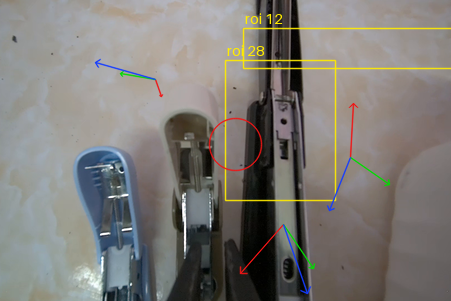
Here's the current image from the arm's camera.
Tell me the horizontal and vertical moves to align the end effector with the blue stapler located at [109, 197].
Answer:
56 mm to the left, 16 mm up
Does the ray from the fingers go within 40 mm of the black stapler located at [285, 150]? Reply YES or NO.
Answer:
NO
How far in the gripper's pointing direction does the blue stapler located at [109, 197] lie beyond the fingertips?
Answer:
19 mm
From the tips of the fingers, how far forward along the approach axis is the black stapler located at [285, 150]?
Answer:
29 mm
